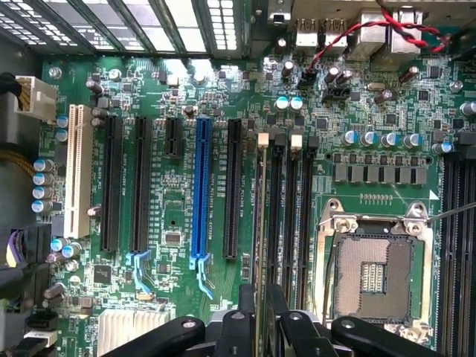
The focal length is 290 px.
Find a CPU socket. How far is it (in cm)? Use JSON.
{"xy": [371, 272], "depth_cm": 19.3}
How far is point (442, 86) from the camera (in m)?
0.19
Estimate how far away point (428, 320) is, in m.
0.19
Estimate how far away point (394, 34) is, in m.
0.17
